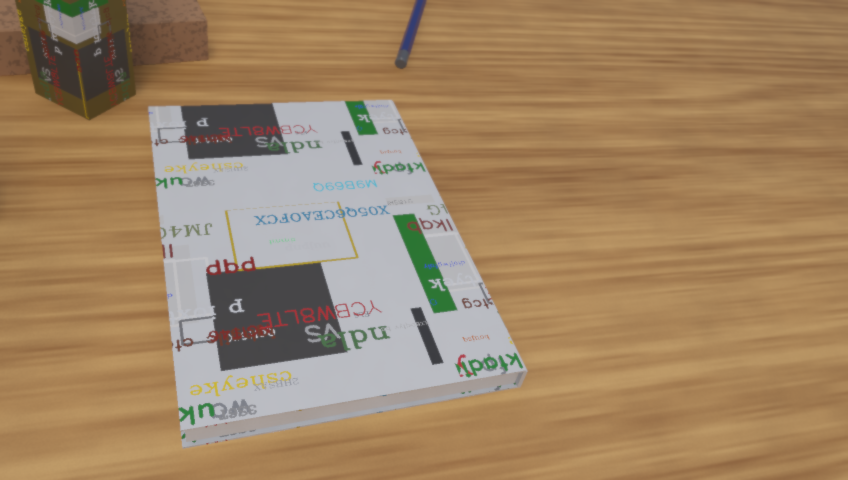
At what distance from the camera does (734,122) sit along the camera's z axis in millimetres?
537

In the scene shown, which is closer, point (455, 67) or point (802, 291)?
point (802, 291)

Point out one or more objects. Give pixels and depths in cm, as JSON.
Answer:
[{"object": "book", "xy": [313, 270], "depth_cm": 33.6}]

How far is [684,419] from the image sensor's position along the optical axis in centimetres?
32.7

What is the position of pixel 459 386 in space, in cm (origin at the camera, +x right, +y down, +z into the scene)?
(1.5, 6.3, 31.1)

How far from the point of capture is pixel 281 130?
0.411 metres

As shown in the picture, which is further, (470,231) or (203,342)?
(470,231)

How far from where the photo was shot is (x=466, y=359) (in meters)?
0.314

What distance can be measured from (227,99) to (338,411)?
0.234 m

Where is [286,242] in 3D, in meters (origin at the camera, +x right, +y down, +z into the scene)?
(-0.066, 0.001, 0.346)

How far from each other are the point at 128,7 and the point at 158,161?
0.136m

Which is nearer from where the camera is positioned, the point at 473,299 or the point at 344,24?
the point at 473,299

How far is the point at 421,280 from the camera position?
344 mm

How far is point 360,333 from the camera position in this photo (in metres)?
0.314

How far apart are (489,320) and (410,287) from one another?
0.131 feet

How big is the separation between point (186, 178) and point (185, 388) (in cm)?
12.8

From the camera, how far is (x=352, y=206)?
374mm

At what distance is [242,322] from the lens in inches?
12.09
